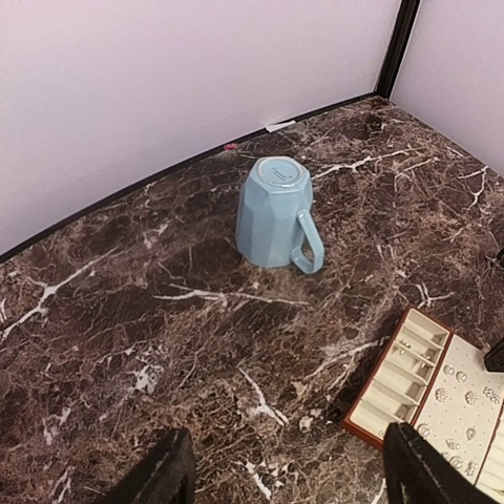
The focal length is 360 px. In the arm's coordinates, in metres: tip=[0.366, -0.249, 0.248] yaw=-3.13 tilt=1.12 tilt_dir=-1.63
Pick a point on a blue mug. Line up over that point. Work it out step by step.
Blue mug: pixel (275, 223)
Spot straight below the gripper: (253, 486)
Error right in the picture ≈ 0.011 m
Error up in the picture ≈ 0.239 m
Picture right, in the arm's axes = (cos(yaw), sin(yaw)) = (cos(-3.13), sin(-3.13)) = (-1.000, -0.012)
Picture up, in the arm's axes = (-sin(yaw), cos(yaw)) = (0.012, -1.000)
Move = error right × picture right + error up × picture up = 0.011 × (-1.000, -0.012) + 0.239 × (0.012, -1.000) = (-0.008, -0.239) m
Goal = tip + move = (0.366, -0.249) + (-0.008, -0.239) = (0.358, -0.488) m
Distance to move = √((-0.008)² + (-0.239)²) = 0.239 m
Lined up to begin with (within 0.02 m)? 0.239 ≥ 0.02, so no
